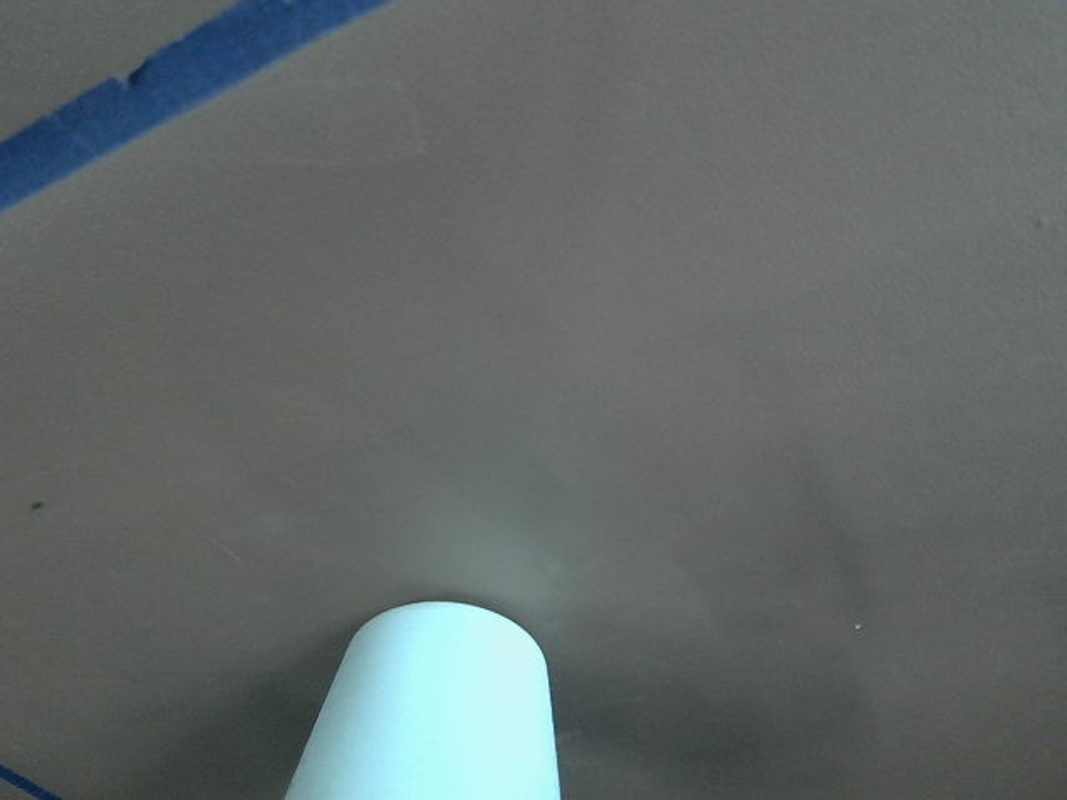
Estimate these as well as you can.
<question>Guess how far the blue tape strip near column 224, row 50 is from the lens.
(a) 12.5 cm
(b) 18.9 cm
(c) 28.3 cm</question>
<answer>(a) 12.5 cm</answer>
